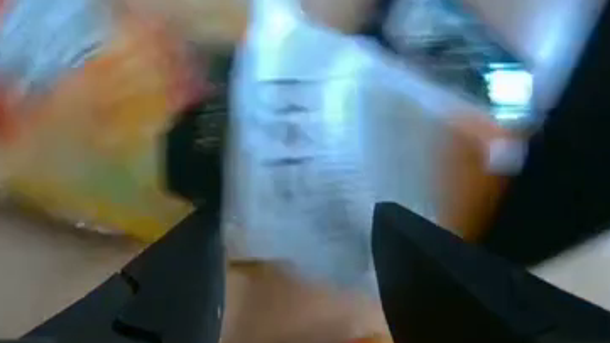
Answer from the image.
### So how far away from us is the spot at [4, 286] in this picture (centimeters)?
9.1 centimeters

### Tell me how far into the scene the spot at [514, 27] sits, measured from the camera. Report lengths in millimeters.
234 millimeters

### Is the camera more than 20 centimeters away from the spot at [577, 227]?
No

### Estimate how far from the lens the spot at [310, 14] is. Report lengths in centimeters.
16.0 centimeters

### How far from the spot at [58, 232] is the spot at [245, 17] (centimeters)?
7.4 centimeters

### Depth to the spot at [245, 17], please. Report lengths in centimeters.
14.2 centimeters

